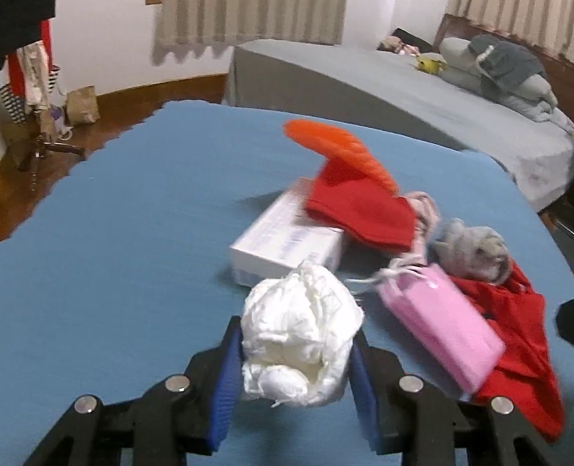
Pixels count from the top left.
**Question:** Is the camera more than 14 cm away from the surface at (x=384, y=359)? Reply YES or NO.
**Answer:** NO.

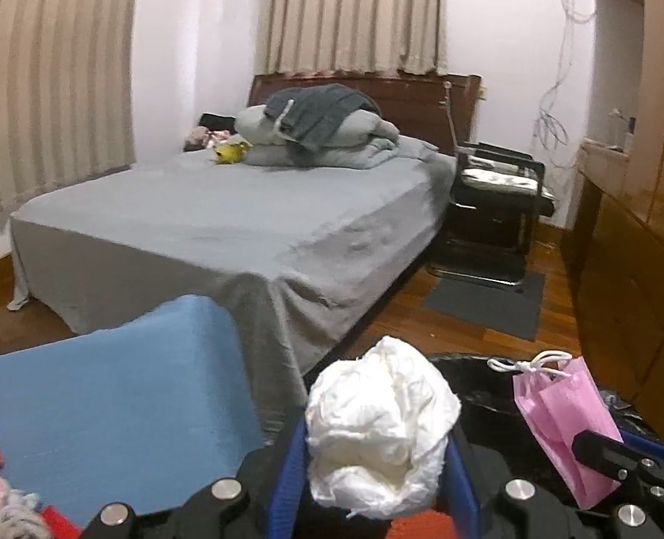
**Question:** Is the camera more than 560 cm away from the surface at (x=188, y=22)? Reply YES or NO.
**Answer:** NO.

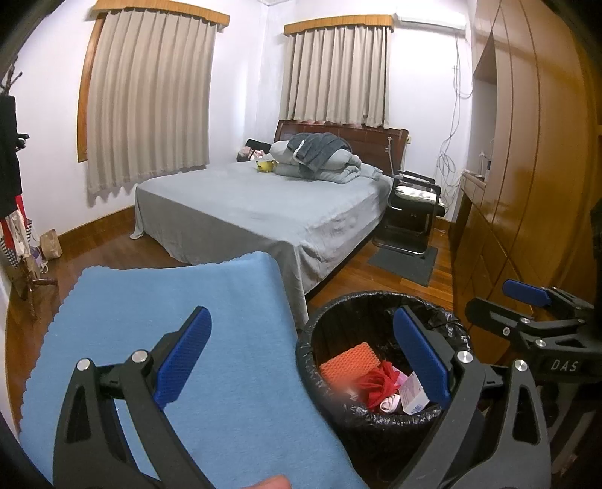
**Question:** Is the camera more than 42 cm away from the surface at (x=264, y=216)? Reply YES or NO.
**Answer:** YES.

